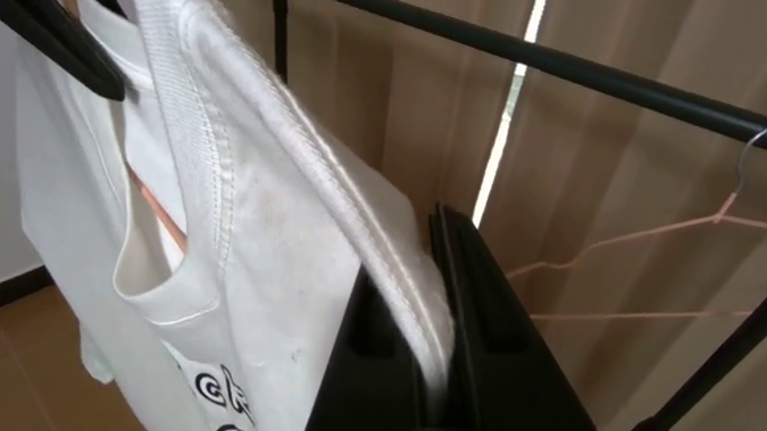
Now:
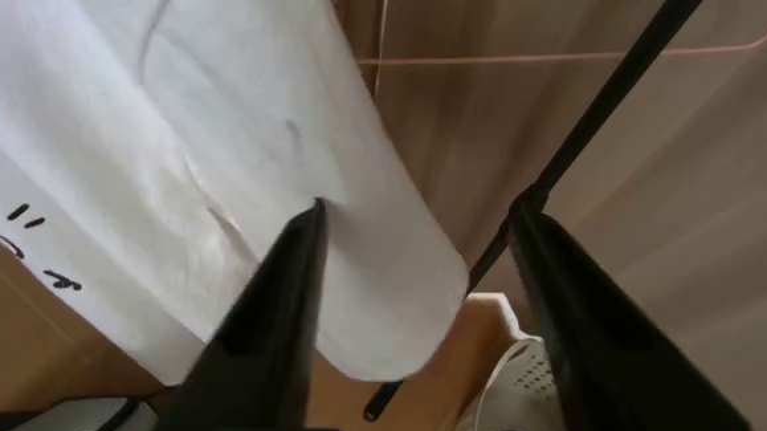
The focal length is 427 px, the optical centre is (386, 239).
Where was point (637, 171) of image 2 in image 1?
[729, 397]
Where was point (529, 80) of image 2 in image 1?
[604, 304]
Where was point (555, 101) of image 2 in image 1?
[632, 325]
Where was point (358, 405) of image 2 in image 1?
out of view
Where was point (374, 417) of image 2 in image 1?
out of view
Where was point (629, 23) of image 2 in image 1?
[699, 270]
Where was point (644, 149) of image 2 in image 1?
[733, 376]
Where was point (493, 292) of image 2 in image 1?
out of view
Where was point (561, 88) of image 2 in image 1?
[636, 314]
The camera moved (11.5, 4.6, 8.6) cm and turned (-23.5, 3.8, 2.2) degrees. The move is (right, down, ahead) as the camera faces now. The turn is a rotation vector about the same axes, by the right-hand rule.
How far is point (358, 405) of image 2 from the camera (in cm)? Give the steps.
Same point in image 1: out of view, so can't triangulate
Depth by eye: about 114.0 cm
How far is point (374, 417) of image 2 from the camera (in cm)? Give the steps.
Same point in image 1: out of view, so can't triangulate
Depth by eye: about 111.5 cm
